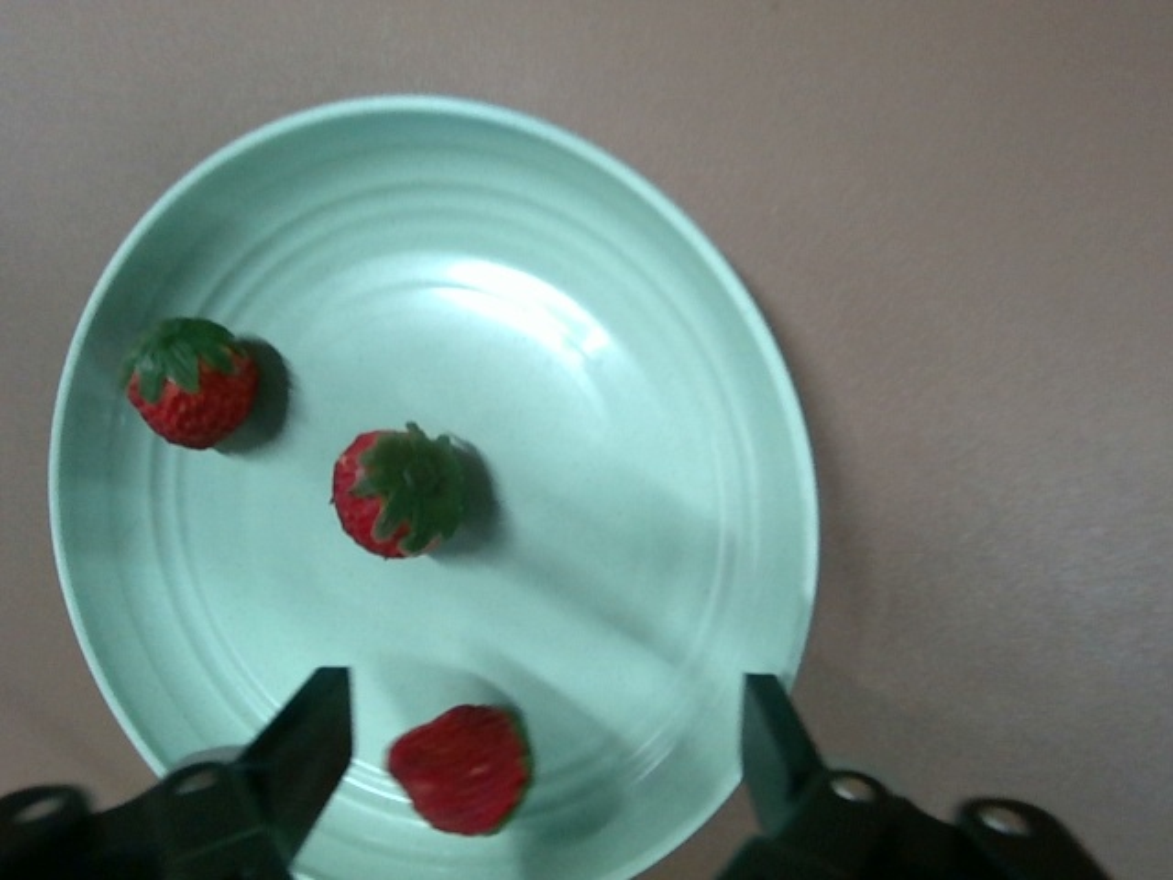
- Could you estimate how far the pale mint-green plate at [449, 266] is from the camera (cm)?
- 17.9 centimetres.
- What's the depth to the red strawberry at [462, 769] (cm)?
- 17.4 centimetres.
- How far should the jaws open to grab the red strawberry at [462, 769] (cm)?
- 3.1 centimetres.
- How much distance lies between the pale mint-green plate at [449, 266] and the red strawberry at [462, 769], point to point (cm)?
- 12.5 centimetres.
